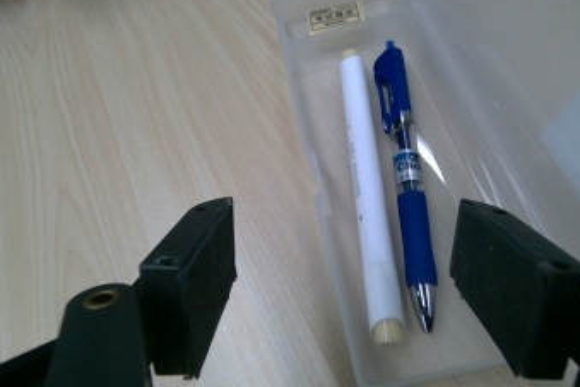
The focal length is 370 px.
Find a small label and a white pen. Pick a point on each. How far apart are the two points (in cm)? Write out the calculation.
Small label: at (336, 16), depth ≈ 21.2 cm
White pen: at (366, 213), depth ≈ 15.4 cm
Gap across the image ≈ 11.0 cm
Depth gap = 21.2 - 15.4 = 5.8 cm
Straight-line distance = sqrt(gap across the image^2 + depth gap^2) = sqrt(11.0^2 + 5.8^2) = 12.4 cm
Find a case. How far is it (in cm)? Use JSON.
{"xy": [457, 161], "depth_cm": 17.0}
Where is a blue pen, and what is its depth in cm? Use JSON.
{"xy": [406, 187], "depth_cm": 15.6}
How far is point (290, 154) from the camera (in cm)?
18.8
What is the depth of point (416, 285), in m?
0.138
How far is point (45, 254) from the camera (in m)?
0.186
